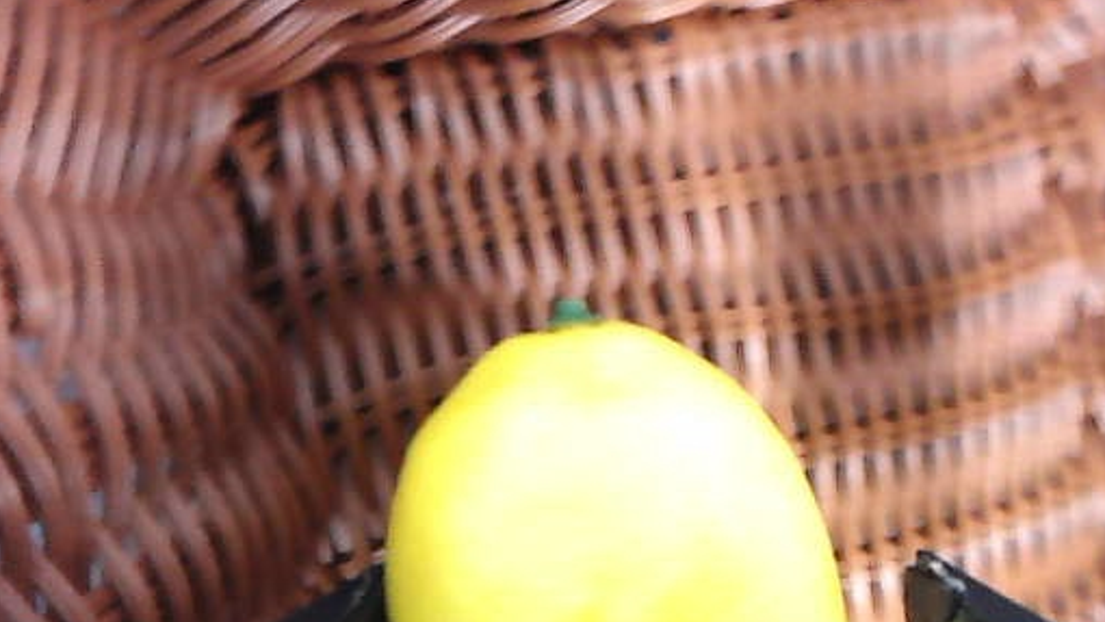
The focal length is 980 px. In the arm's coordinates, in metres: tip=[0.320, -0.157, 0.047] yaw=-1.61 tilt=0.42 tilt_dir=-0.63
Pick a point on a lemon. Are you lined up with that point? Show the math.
Lemon: at (620, 616)
Going straight down, the gripper lands at: (657, 588)
Error right in the image ≈ -0.010 m
Error up in the image ≈ 0.003 m
Image right, in the arm's axes = (cos(yaw), sin(yaw)) = (cos(-1.61), sin(-1.61)) = (-0.039, -0.999)
Image up, in the arm's axes = (-sin(yaw), cos(yaw)) = (0.999, -0.039)
Move = error right × image right + error up × image up = -0.010 × (-0.039, -0.999) + 0.003 × (0.999, -0.039) = (0.003, 0.010) m
Target = tip + move = (0.320, -0.157) + (0.003, 0.010) = (0.323, -0.147) m
Length of the move = √(0.003² + 0.010²) = 0.010 m
Lined up (within 0.02 m)? 0.010 < 0.02, so yes
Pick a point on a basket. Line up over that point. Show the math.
Basket: at (666, 128)
Going straight down, the gripper lands at: (657, 588)
Error right in the image ≈ 0.009 m
Error up in the image ≈ 0.069 m
Image right, in the arm's axes = (cos(yaw), sin(yaw)) = (cos(-1.61), sin(-1.61)) = (-0.039, -0.999)
Image up, in the arm's axes = (-sin(yaw), cos(yaw)) = (0.999, -0.039)
Move = error right × image right + error up × image up = 0.009 × (-0.039, -0.999) + 0.069 × (0.999, -0.039) = (0.069, -0.012) m
Target = tip + move = (0.320, -0.157) + (0.069, -0.012) = (0.389, -0.169) m
Length of the move = √(0.069² + (-0.012)²) = 0.070 m
Already lined up (within 0.02 m)? 0.070 ≥ 0.02, so no
